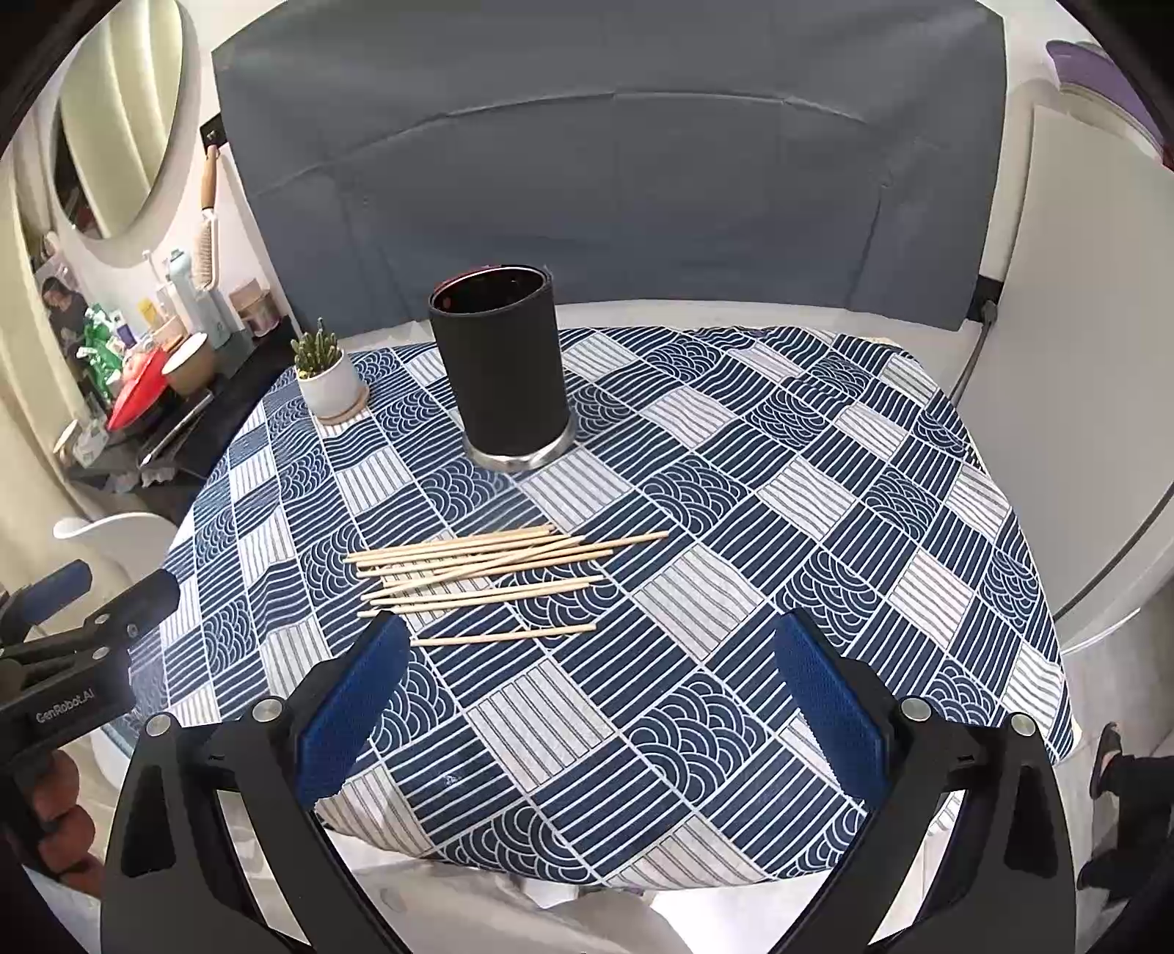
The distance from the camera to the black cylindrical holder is 32.1 cm.
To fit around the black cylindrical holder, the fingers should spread 9.8 cm.
